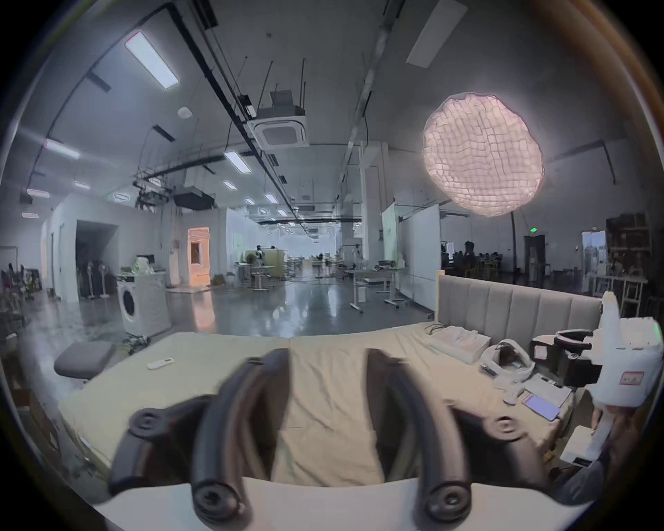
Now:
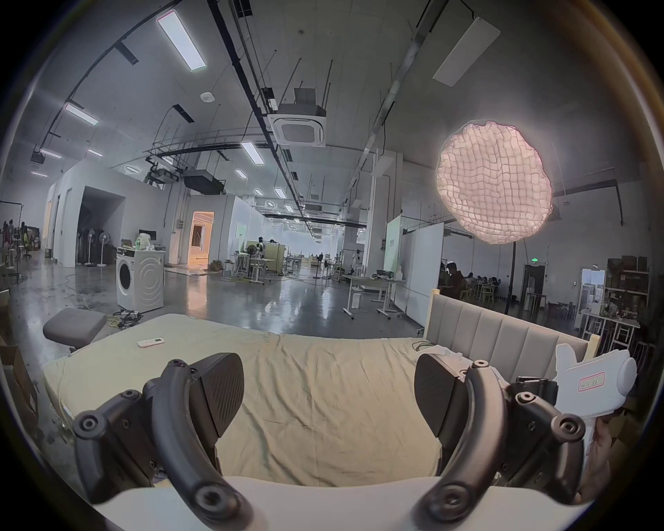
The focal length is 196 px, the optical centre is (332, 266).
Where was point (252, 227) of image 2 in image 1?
[248, 237]
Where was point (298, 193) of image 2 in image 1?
[289, 196]
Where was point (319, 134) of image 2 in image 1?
[301, 134]
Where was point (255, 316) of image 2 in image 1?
[264, 324]
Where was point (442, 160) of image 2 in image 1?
[427, 140]
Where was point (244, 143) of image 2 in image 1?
[228, 154]
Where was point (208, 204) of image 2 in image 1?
[201, 219]
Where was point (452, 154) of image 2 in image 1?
[436, 132]
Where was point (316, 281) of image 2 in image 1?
[320, 280]
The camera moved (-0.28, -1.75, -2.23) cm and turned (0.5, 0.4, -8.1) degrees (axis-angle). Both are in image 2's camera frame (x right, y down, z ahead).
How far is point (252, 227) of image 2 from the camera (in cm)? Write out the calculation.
Same point in image 1: (248, 237)
Lens distortion: small
With the camera's turn undone = (248, 237) rotated by (-0.5, -0.4, 8.1) degrees = (251, 227)
Disparity in x = 251 - 252 = -1 px, too small to triangulate
Depth ~ 707.6 cm
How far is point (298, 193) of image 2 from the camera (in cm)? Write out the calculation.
Same point in image 1: (289, 196)
Lens distortion: small
With the camera's turn undone = (289, 196) rotated by (-0.5, -0.4, 8.1) degrees = (298, 192)
Disparity in y = 192 - 193 = -1 px, too small to triangulate
Depth ~ 770.5 cm
